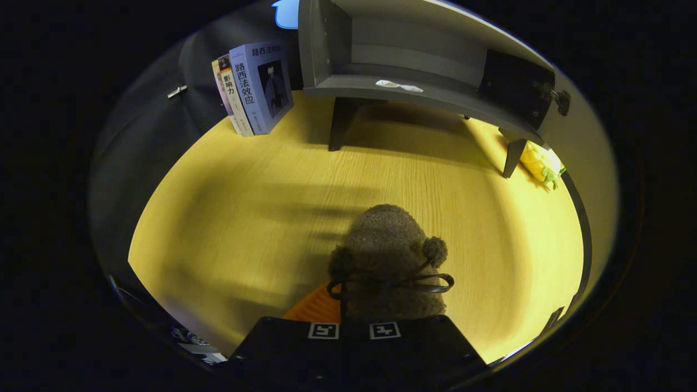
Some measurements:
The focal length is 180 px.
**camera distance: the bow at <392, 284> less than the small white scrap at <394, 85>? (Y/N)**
Y.

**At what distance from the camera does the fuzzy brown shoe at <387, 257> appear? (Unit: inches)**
4.8

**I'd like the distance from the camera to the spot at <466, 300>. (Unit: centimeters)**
15.0

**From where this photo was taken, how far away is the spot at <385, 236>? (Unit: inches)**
5.4

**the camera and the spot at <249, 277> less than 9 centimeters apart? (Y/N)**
N.

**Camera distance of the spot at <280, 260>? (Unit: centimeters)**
18.1

